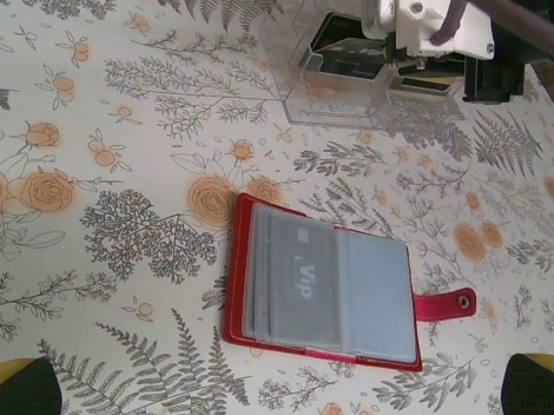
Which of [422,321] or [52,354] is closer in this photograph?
[52,354]

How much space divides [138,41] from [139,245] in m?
0.17

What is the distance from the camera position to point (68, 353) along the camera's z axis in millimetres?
236

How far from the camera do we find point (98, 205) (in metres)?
0.28

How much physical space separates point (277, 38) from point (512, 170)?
1.048 ft

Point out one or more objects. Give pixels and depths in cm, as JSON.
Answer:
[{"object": "card marked VIP", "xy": [304, 276], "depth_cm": 31.8}]

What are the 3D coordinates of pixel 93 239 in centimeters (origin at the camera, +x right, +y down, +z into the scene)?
(-10.8, 1.9, 26.9)

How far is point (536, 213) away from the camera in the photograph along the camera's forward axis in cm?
52.8

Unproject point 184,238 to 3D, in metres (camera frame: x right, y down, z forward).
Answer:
(-0.060, 0.020, 0.298)

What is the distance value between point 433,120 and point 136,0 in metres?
0.33

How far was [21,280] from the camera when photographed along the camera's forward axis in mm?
240

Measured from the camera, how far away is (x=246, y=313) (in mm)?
287

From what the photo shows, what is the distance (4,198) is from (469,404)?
35.3 centimetres

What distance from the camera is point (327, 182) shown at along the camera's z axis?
1.264 feet

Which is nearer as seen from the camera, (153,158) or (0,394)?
(0,394)

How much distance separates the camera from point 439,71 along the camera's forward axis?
12.77 inches

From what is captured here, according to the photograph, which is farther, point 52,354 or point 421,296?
point 421,296

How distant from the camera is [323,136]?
40.9cm
